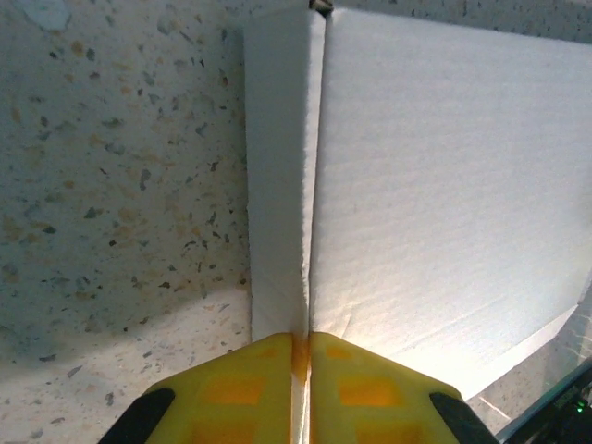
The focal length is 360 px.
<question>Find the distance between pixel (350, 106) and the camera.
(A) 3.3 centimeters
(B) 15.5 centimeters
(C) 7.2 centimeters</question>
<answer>C</answer>
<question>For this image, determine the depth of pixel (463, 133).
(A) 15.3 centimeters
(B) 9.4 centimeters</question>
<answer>B</answer>
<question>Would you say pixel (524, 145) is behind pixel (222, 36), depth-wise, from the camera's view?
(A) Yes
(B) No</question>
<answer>A</answer>
